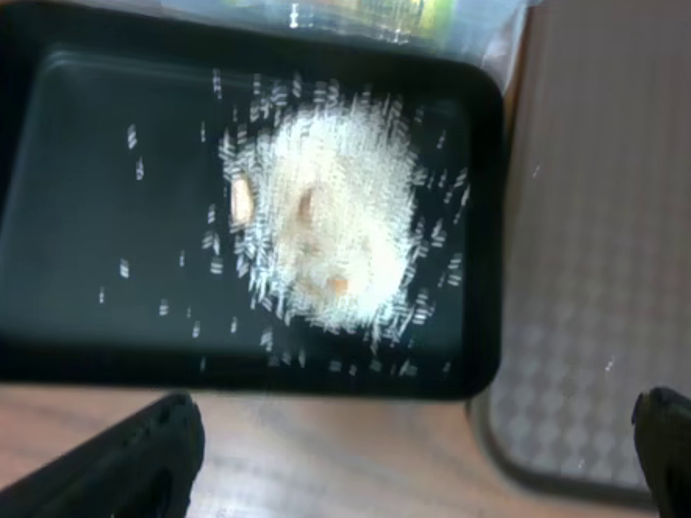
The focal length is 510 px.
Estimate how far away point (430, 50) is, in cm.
30.3
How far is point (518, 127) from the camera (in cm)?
32.6
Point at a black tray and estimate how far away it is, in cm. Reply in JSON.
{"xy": [41, 212], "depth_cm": 26.5}
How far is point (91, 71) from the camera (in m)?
0.28
